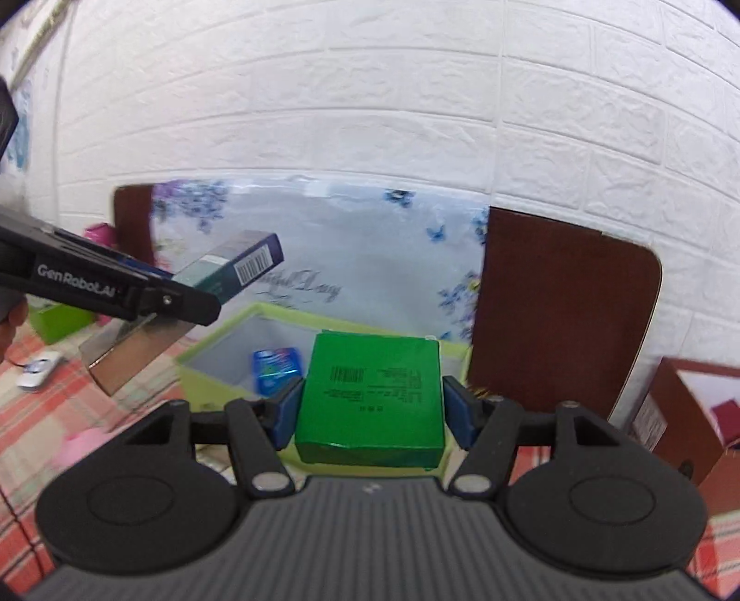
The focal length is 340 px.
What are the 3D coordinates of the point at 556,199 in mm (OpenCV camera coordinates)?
(196, -105, 315)

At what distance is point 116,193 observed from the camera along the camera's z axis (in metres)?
0.50

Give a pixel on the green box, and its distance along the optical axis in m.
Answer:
(370, 398), 0.126 m

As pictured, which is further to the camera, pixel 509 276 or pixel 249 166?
pixel 249 166

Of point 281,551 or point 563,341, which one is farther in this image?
point 563,341

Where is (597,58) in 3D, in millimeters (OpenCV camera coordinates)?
(244, -258, 238)

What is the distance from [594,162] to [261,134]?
0.40m

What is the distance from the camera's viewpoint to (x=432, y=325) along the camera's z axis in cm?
38.1

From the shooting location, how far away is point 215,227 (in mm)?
430

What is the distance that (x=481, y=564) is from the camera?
0.04 m

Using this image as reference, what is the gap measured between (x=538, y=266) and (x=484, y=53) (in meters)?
0.24

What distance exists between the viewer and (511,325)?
35.3 cm

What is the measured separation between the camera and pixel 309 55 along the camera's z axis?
335 millimetres

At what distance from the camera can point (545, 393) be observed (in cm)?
36.4

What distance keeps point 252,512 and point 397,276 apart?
33.7 centimetres

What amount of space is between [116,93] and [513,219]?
726mm

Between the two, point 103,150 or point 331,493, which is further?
point 103,150

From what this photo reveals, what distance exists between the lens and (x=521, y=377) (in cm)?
36.8
